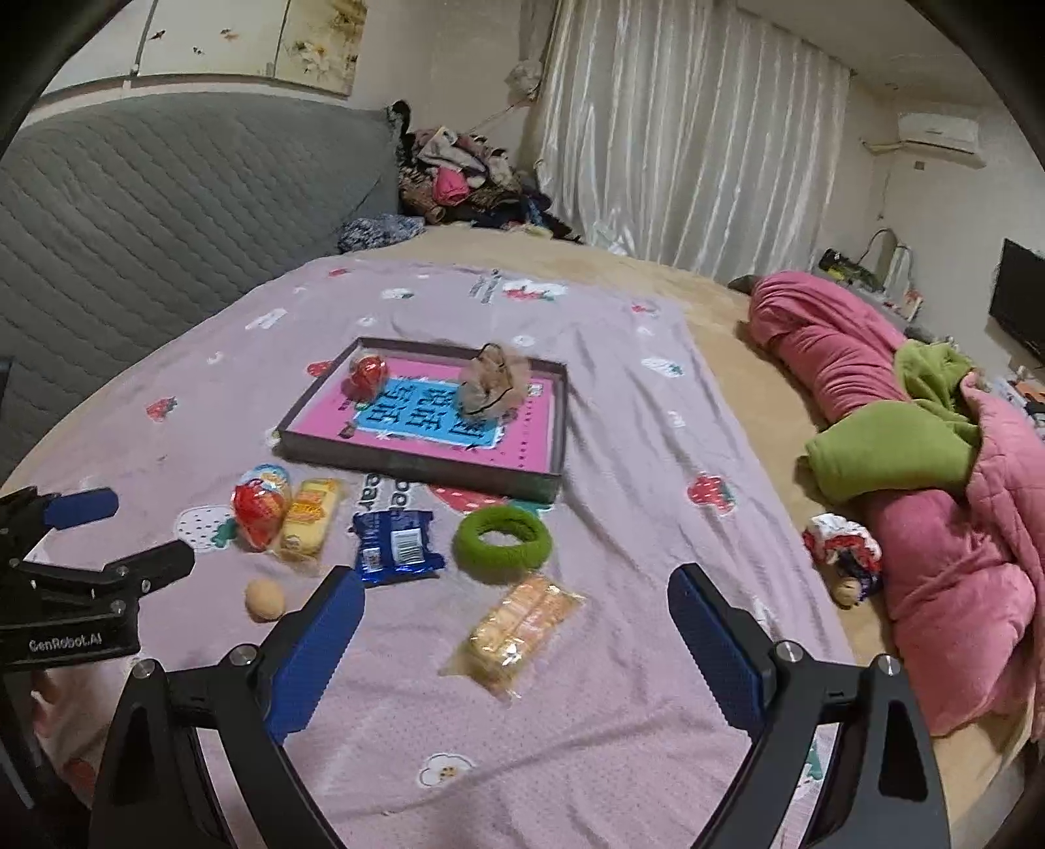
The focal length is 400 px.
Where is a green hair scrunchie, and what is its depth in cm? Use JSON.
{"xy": [495, 564], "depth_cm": 28.9}
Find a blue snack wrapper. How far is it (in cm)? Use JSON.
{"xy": [393, 552], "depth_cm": 28.3}
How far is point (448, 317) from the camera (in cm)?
66.0
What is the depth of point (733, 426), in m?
0.530
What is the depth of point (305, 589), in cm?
26.6
